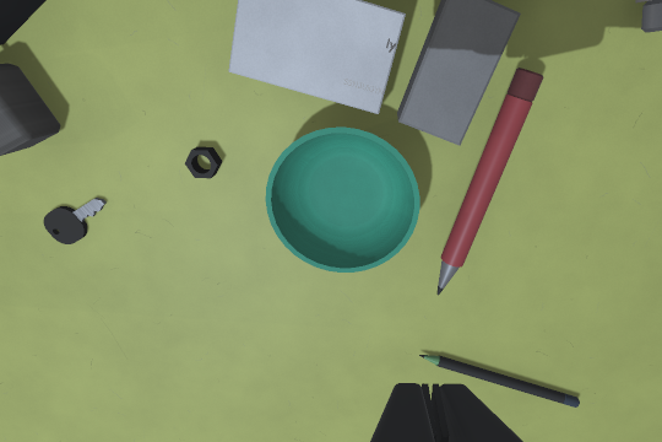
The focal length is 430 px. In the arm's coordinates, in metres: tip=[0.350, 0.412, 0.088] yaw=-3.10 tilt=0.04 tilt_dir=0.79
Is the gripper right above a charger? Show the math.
Charger: at (14, 111)
Going straight down, the gripper lands at: (404, 191)
Offset right in the picture ≈ -0.199 m
Offset up in the picture ≈ 0.039 m
Picture right, in the arm's axes = (cos(yaw), sin(yaw)) = (cos(-3.10), sin(-3.10)) = (-0.999, -0.042)
Picture up, in the arm's axes = (-sin(yaw), cos(yaw)) = (0.042, -0.999)
Move = offset right × picture right + offset up × picture up = -0.199 × (-0.999, -0.042) + 0.039 × (0.042, -0.999) = (0.200, -0.031) m
New position = tip + move = (0.350, 0.412) + (0.200, -0.031) = (0.550, 0.381) m
Length of the move = √(0.200² + (-0.031)²) = 0.202 m
Lined up (within 0.02 m)? 0.202 ≥ 0.02, so no
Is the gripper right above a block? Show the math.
Block: at (456, 66)
Going straight down, the gripper lands at: (404, 191)
Offset right in the picture ≈ 0.020 m
Offset up in the picture ≈ 0.066 m
Picture right, in the arm's axes = (cos(yaw), sin(yaw)) = (cos(-3.10), sin(-3.10)) = (-0.999, -0.042)
Picture up, in the arm's axes = (-sin(yaw), cos(yaw)) = (0.042, -0.999)
Move = offset right × picture right + offset up × picture up = 0.020 × (-0.999, -0.042) + 0.066 × (0.042, -0.999) = (-0.017, -0.067) m
New position = tip + move = (0.350, 0.412) + (-0.017, -0.067) = (0.333, 0.345) m
Length of the move = √((-0.017)² + (-0.067)²) = 0.069 m
Lined up (within 0.02 m)? 0.069 ≥ 0.02, so no
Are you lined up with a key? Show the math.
Key: at (71, 221)
Going straight down, the gripper lands at: (404, 191)
Offset right in the picture ≈ -0.200 m
Offset up in the picture ≈ -0.030 m
Picture right, in the arm's axes = (cos(yaw), sin(yaw)) = (cos(-3.10), sin(-3.10)) = (-0.999, -0.042)
Picture up, in the arm's axes = (-sin(yaw), cos(yaw)) = (0.042, -0.999)
Move = offset right × picture right + offset up × picture up = -0.200 × (-0.999, -0.042) + (-0.030) × (0.042, -0.999) = (0.199, 0.038) m
New position = tip + move = (0.350, 0.412) + (0.199, 0.038) = (0.549, 0.450) m
Length of the move = √(0.199² + 0.038²) = 0.203 m
Lined up (within 0.02 m)? 0.203 ≥ 0.02, so no
